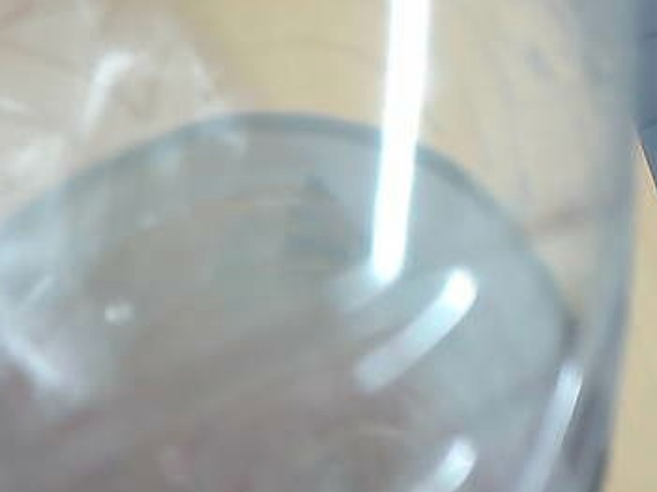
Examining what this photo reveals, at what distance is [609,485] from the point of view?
36.9 cm

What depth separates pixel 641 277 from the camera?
1.459ft

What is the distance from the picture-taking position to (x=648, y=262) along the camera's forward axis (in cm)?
45.8

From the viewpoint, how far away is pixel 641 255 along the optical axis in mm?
452
